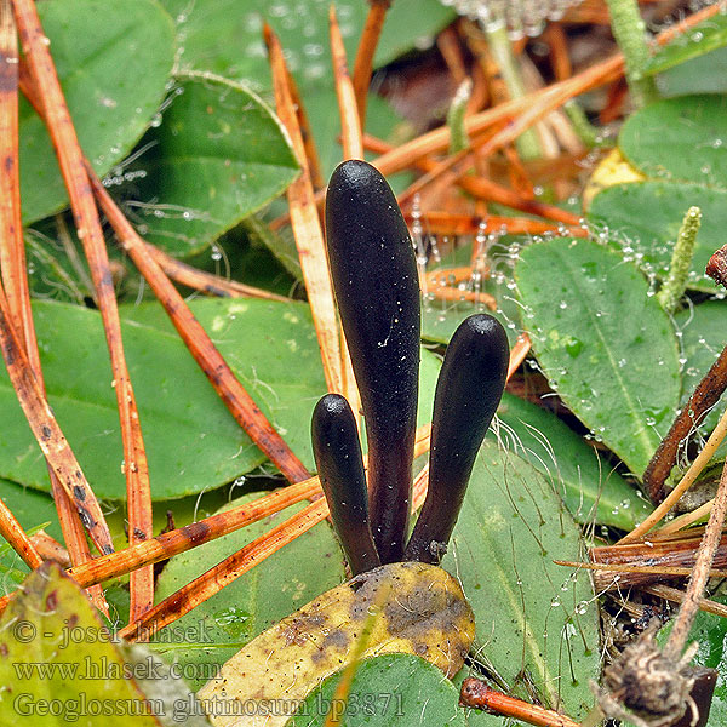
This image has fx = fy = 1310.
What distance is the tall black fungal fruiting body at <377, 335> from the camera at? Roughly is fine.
The depth is 0.09 m.
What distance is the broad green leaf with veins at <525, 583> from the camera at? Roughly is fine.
The depth is 0.10 m.
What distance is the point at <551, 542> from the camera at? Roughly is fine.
The depth is 0.11 m.
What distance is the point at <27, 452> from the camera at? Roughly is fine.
The depth is 0.12 m.
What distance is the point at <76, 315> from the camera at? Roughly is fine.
The depth is 0.13 m.
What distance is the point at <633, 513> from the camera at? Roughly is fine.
The depth is 0.11 m.
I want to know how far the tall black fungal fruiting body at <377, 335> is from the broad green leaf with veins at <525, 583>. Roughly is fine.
The distance is about 0.03 m.
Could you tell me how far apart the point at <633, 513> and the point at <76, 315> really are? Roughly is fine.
They're about 0.06 m apart.
